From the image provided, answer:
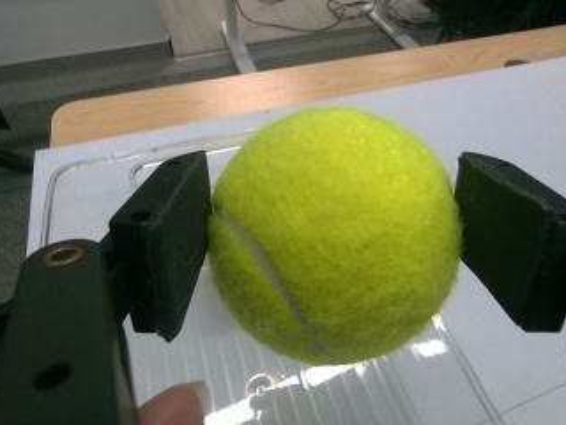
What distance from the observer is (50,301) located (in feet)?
0.196

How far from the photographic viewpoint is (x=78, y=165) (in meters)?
0.218

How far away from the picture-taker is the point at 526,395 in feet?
0.683

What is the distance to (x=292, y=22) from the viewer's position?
6.446 ft

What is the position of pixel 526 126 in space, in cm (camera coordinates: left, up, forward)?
(-24.2, 8.5, 36.4)

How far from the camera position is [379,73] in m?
0.461

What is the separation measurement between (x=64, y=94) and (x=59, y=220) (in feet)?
5.142

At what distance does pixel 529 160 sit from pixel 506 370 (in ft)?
0.673

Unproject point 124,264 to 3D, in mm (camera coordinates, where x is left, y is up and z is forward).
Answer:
(29, -10, 74)

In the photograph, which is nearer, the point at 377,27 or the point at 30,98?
the point at 30,98

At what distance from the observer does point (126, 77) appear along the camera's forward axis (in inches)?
63.16

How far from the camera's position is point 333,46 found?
5.945 feet

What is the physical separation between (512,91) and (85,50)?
5.707ft

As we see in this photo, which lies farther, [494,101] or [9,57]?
[9,57]

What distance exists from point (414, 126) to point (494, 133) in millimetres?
77

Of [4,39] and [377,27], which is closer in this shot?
[4,39]

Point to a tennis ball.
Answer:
(335,234)

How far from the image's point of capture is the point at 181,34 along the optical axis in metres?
1.830
